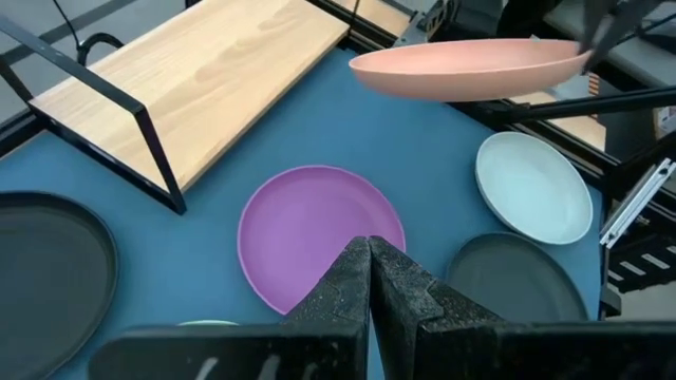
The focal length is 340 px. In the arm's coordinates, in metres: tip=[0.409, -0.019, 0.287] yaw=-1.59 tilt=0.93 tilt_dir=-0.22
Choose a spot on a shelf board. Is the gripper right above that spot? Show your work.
Shelf board: at (201, 86)
Going straight down, the gripper lands at: (279, 356)
Error right in the image ≈ -0.135 m
Error up in the image ≈ 0.303 m
Image right, in the arm's axes = (cos(yaw), sin(yaw)) = (cos(-1.59), sin(-1.59)) = (-0.019, -1.000)
Image up, in the arm's axes = (-sin(yaw), cos(yaw)) = (1.000, -0.019)
Move = error right × image right + error up × image up = -0.135 × (-0.019, -1.000) + 0.303 × (1.000, -0.019) = (0.306, 0.129) m
New position = tip + move = (0.409, -0.019) + (0.306, 0.129) = (0.715, 0.110) m
Length of the move = √(0.306² + 0.129²) = 0.332 m
Lined up (within 0.02 m)? 0.332 ≥ 0.02, so no
